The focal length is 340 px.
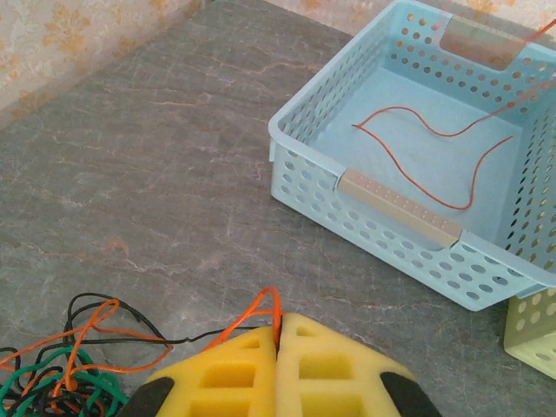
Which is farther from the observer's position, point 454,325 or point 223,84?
point 223,84

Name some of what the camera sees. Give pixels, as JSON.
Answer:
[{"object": "orange cable", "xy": [277, 314]}]

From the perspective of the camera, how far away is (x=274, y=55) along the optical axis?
17.26 inches

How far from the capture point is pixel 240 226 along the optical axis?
28.8 cm

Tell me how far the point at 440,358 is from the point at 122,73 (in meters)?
0.415

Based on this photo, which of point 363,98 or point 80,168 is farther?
point 363,98

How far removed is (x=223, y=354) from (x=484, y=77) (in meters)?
0.445

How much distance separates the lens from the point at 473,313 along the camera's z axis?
267 millimetres

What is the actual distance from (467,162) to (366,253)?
170mm

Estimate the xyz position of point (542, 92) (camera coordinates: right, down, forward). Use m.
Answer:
(0.293, -0.127, 0.369)

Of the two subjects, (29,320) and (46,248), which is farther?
(46,248)

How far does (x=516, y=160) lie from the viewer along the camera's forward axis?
36.4 centimetres

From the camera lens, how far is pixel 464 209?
0.321 meters

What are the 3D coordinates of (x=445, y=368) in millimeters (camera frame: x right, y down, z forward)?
(122, 113, 240)

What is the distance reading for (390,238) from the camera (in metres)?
0.251

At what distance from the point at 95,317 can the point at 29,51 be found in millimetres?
285

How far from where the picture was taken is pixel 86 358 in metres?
0.213

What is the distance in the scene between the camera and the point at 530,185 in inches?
11.97
